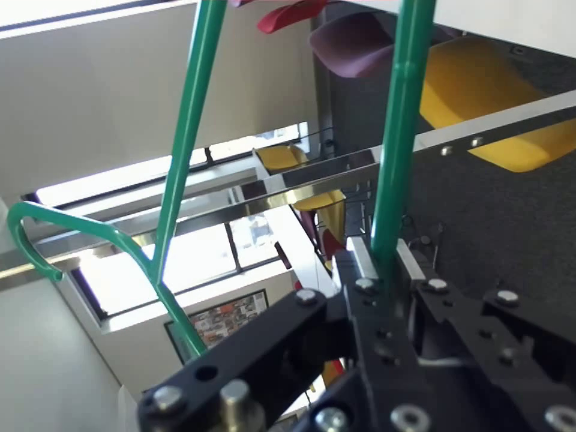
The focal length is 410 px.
Q1. what is distance between the point at 290,90 and the point at 501,54
I need it in m. No need to be exact.
A1. 2.8 m.

Q2. How much greater is the camera distance to the point at 290,90 than to the point at 552,326 in m? No need to be exact.
A2. 3.6 m.

Q3. What's the 3D distance the point at 100,365 to the point at 121,395 in m? No need to be exact.
A3. 0.8 m.

Q4. Which one is more in the foreground, the point at 100,365 or the point at 522,23?
A4. The point at 522,23.

Q5. is the point at 484,234 closer than 1 m to the camera
Answer yes or no.
A5. No.

